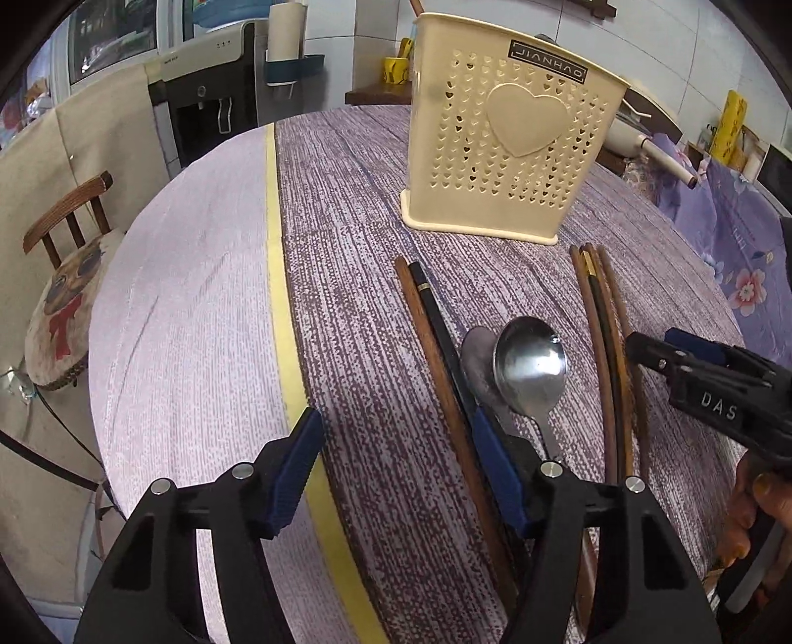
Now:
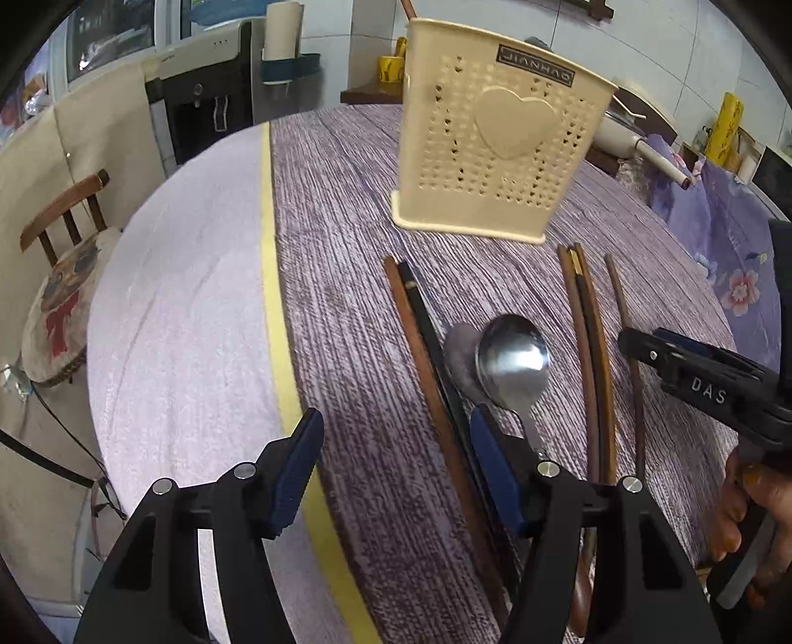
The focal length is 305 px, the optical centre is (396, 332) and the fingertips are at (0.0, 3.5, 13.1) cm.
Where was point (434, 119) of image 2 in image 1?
[445, 116]
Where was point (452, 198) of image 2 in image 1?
[464, 197]
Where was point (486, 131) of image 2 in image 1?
[499, 128]
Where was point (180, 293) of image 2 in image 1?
[183, 296]
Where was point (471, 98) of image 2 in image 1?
[483, 94]
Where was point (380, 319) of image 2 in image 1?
[392, 322]
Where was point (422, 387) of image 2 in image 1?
[437, 393]
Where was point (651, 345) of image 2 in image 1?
[660, 353]
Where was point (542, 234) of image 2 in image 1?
[554, 234]
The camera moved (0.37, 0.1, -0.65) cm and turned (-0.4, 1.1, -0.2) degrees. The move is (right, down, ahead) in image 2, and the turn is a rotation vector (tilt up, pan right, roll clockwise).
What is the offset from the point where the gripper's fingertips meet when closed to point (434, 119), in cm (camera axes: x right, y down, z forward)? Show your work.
Same point in image 1: (445, 116)
Lens distortion: too large to triangulate
Depth ≈ 15.1 cm
Right of the camera ≈ 2.3 cm
Down from the camera ≈ -13.0 cm
From the fingertips = (right, down, depth) − fingertips = (2.3, -13.0, 15.1) − (0.0, 3.5, 13.1) = (2.3, -16.5, 2.0) cm
Would the fingertips close on that exact spot? no
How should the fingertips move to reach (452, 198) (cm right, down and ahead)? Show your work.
Same point in image 1: (464, 197)
Lens distortion: small
Corrected for the turn = (464, 197) rotated by (0.4, -1.1, 0.2) degrees = (459, 195)
Parallax in x = 459 − 452 = 7 px, too small to triangulate
Depth ≈ 20.1 cm
Right of the camera ≈ 4.0 cm
Down from the camera ≈ -9.6 cm
From the fingertips = (right, down, depth) − fingertips = (4.0, -9.6, 20.1) − (0.0, 3.5, 13.1) = (4.0, -13.1, 7.0) cm
Would the fingertips close on that exact spot? no
